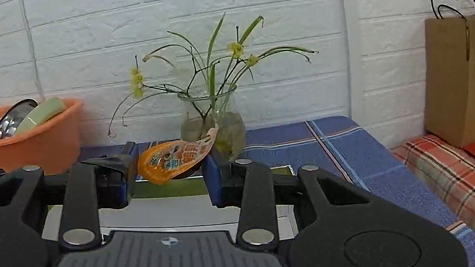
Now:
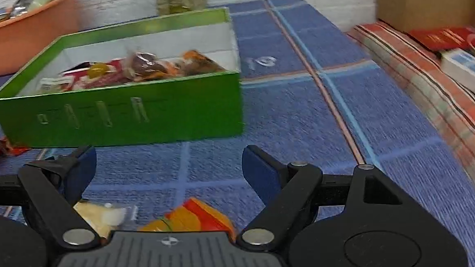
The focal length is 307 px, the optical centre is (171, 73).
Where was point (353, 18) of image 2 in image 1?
[399, 133]
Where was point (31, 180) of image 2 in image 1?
on the gripper
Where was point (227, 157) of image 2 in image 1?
out of view
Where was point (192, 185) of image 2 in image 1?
out of view
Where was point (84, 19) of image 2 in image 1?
[89, 133]
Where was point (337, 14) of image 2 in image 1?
[384, 131]
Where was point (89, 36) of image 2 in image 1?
hidden
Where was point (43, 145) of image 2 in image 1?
out of view
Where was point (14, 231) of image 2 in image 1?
on the gripper
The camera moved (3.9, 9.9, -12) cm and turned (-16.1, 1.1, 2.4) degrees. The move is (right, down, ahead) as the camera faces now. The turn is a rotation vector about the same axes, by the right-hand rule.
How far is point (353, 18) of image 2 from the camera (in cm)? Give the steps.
In image 1: (399, 133)
Lens distortion: too large to triangulate
Depth by eye ≈ 68.3 cm
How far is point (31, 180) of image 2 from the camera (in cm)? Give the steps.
In image 1: it moves with the camera, so can't triangulate
Depth by eye ≈ 7.8 cm
